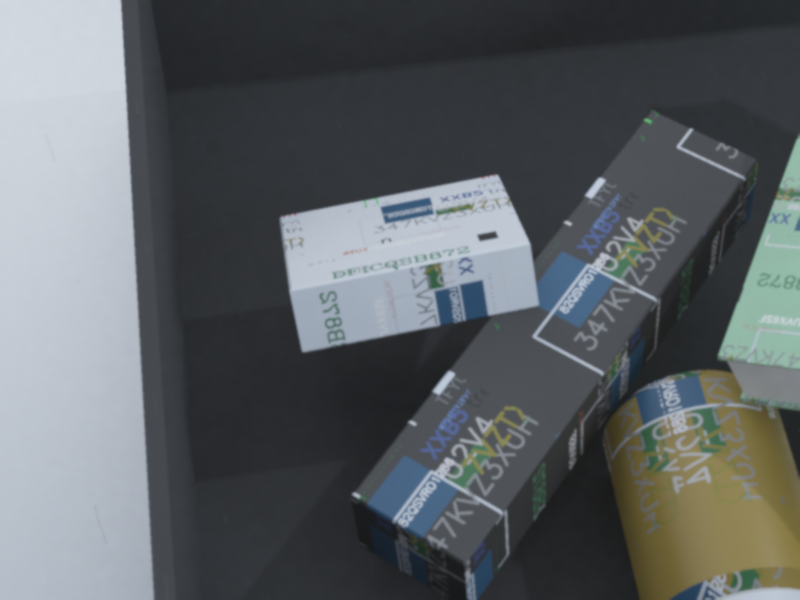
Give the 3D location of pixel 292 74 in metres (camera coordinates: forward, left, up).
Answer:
(0.790, 0.047, 0.099)

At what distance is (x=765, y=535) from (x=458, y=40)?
11.66 inches

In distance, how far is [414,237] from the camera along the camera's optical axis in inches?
25.16

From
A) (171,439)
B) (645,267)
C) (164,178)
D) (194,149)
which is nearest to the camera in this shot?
(171,439)

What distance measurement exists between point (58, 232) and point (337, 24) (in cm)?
14.8

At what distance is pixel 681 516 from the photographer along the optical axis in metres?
0.588

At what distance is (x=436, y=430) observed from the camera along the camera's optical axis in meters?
0.605

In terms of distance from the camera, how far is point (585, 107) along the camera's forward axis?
0.776m

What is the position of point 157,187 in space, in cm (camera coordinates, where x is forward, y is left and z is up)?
(64.3, 8.7, 4.0)

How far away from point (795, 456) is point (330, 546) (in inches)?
6.93

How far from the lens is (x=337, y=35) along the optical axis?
774 mm

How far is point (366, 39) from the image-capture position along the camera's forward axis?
2.555ft

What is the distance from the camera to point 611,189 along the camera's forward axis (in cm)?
65.7

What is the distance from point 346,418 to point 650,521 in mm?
137

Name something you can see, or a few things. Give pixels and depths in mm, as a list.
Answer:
- box [406, 263]: 620 mm

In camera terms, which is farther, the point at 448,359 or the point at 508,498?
the point at 448,359

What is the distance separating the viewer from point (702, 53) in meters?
0.795
